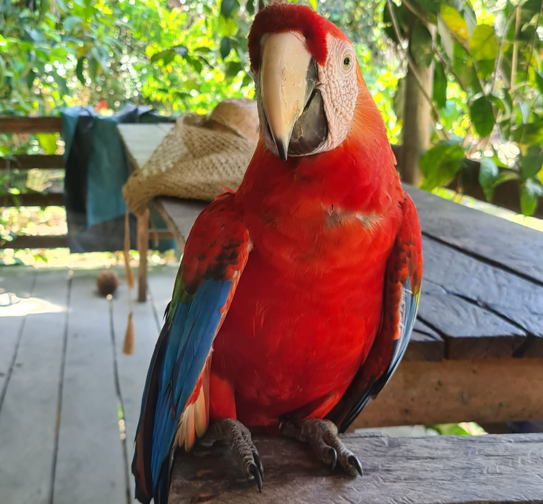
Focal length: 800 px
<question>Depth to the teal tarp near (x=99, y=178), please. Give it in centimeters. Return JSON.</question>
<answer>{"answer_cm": 383.0}</answer>
